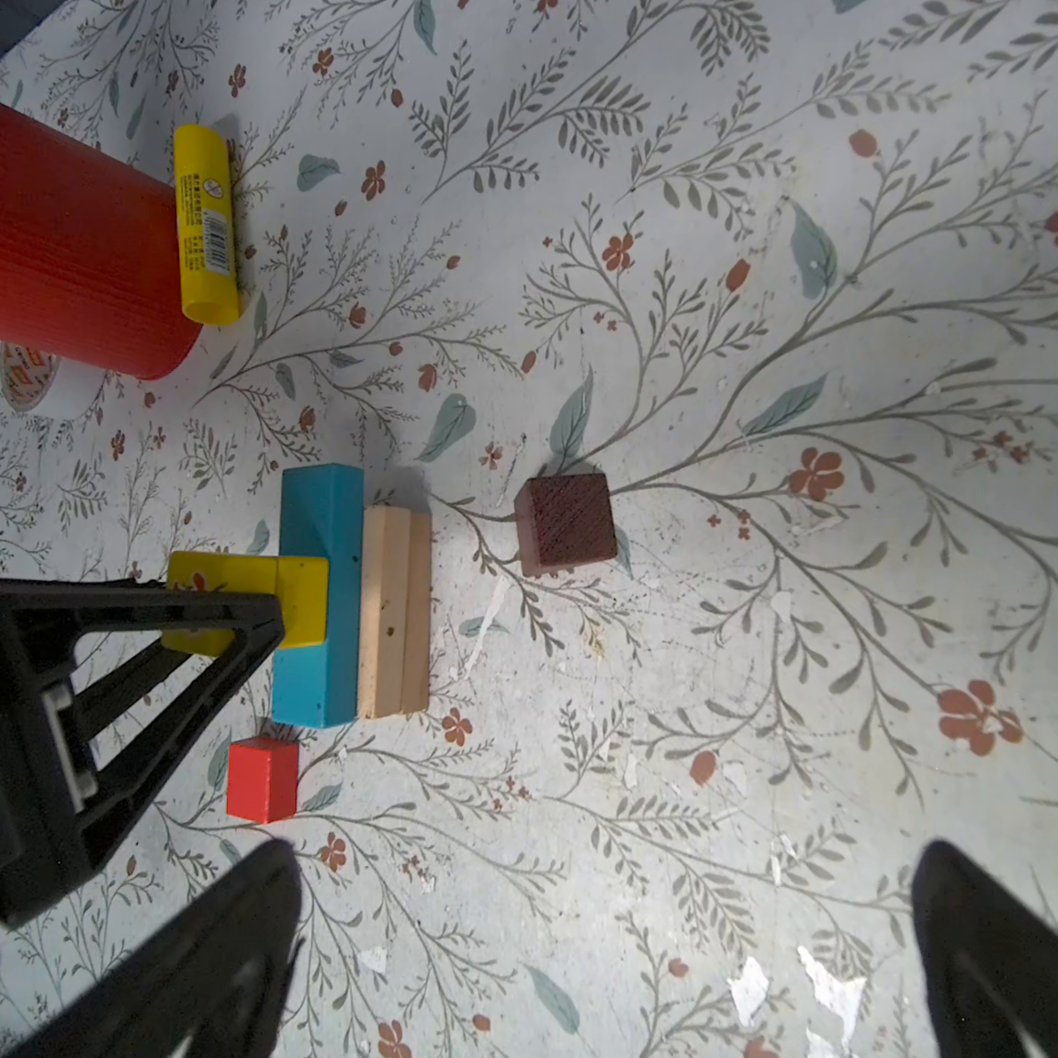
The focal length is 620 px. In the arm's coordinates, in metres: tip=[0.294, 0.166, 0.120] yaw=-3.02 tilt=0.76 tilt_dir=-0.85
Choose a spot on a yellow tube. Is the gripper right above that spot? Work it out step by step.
Yellow tube: at (201, 154)
Going straight down, the gripper lands at: (768, 742)
Error right in the image ≈ -0.280 m
Error up in the image ≈ 0.264 m
Image right, in the arm's axes = (cos(yaw), sin(yaw)) = (cos(-3.02), sin(-3.02)) = (-0.993, -0.121)
Image up, in the arm's axes = (-sin(yaw), cos(yaw)) = (0.121, -0.993)
Move = error right × image right + error up × image up = -0.280 × (-0.993, -0.121) + 0.264 × (0.121, -0.993) = (0.310, -0.228) m
Target = tip + move = (0.294, 0.166) + (0.310, -0.228) = (0.604, -0.062) m
Distance to move = √(0.310² + (-0.228)²) = 0.385 m
Lined up (within 0.02 m)? 0.385 ≥ 0.02, so no
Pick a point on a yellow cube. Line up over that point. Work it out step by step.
Yellow cube: at (201, 571)
Going straight down, the gripper lands at: (768, 742)
Error right in the image ≈ -0.165 m
Error up in the image ≈ 0.050 m
Image right, in the arm's axes = (cos(yaw), sin(yaw)) = (cos(-3.02), sin(-3.02)) = (-0.993, -0.121)
Image up, in the arm's axes = (-sin(yaw), cos(yaw)) = (0.121, -0.993)
Move = error right × image right + error up × image up = -0.165 × (-0.993, -0.121) + 0.050 × (0.121, -0.993) = (0.170, -0.030) m
Target = tip + move = (0.294, 0.166) + (0.170, -0.030) = (0.464, 0.136) m
Distance to move = √(0.170² + (-0.030)²) = 0.173 m
Lined up already (within 0.02 m)? 0.173 ≥ 0.02, so no
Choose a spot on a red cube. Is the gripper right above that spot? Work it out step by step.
Red cube: at (263, 759)
Going straight down, the gripper lands at: (768, 742)
Error right in the image ≈ -0.221 m
Error up in the image ≈ -0.022 m
Image right, in the arm's axes = (cos(yaw), sin(yaw)) = (cos(-3.02), sin(-3.02)) = (-0.993, -0.121)
Image up, in the arm's axes = (-sin(yaw), cos(yaw)) = (0.121, -0.993)
Move = error right × image right + error up × image up = -0.221 × (-0.993, -0.121) + (-0.022) × (0.121, -0.993) = (0.217, 0.049) m
Target = tip + move = (0.294, 0.166) + (0.217, 0.049) = (0.511, 0.215) m
Distance to move = √(0.217² + 0.049²) = 0.222 m
Lined up (within 0.02 m)? 0.222 ≥ 0.02, so no
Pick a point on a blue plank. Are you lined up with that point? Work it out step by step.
Blue plank: at (323, 491)
Going straight down, the gripper lands at: (768, 742)
Error right in the image ≈ -0.148 m
Error up in the image ≈ 0.080 m
Image right, in the arm's axes = (cos(yaw), sin(yaw)) = (cos(-3.02), sin(-3.02)) = (-0.993, -0.121)
Image up, in the arm's axes = (-sin(yaw), cos(yaw)) = (0.121, -0.993)
Move = error right × image right + error up × image up = -0.148 × (-0.993, -0.121) + 0.080 × (0.121, -0.993) = (0.157, -0.062) m
Target = tip + move = (0.294, 0.166) + (0.157, -0.062) = (0.451, 0.104) m
Distance to move = √(0.157² + (-0.062)²) = 0.169 m
Lined up (within 0.02 m)? 0.169 ≥ 0.02, so no
